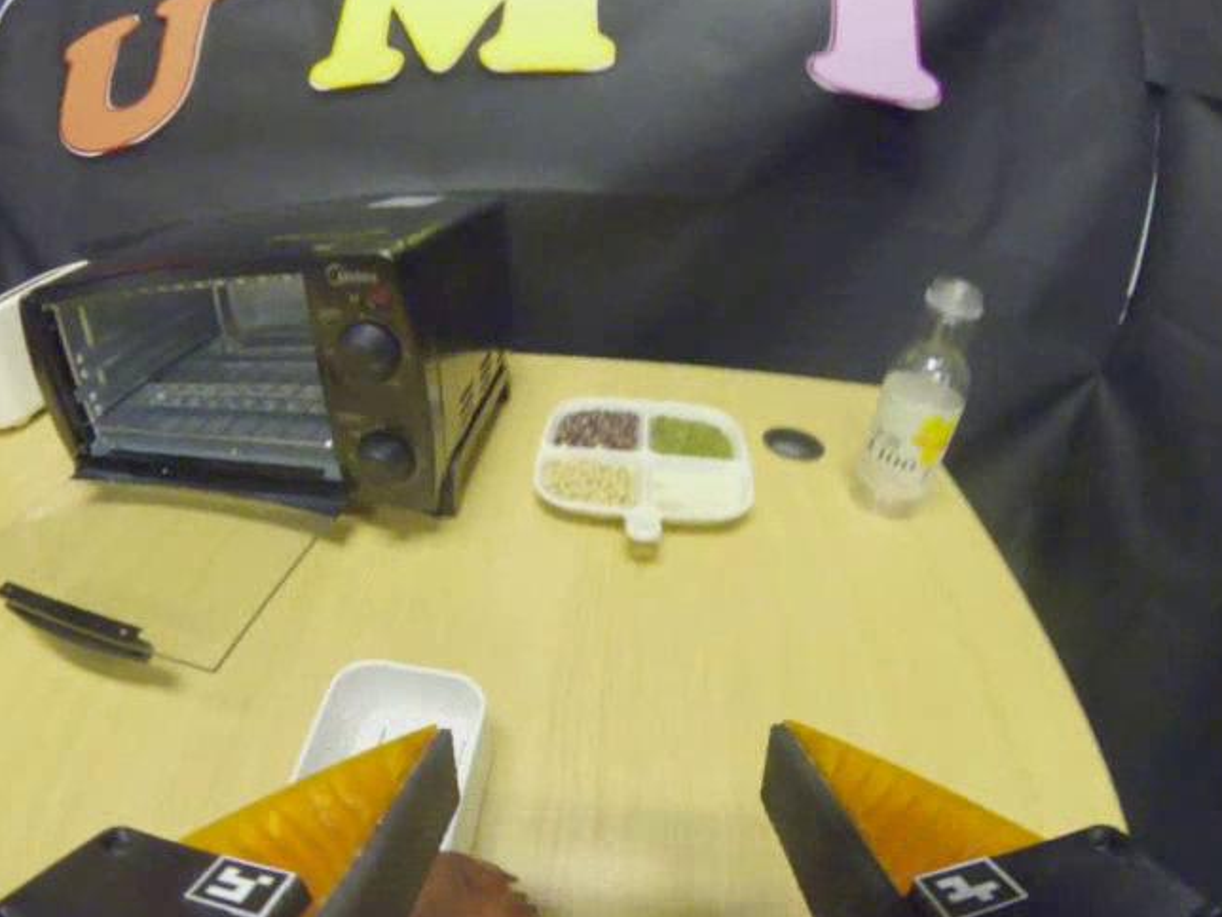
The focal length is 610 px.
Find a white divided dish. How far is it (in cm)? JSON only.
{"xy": [649, 488], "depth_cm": 42.8}
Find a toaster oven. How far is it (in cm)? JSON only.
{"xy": [270, 352], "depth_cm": 51.7}
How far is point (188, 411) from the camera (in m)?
0.42
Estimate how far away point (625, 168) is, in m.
0.57
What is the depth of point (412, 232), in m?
0.31
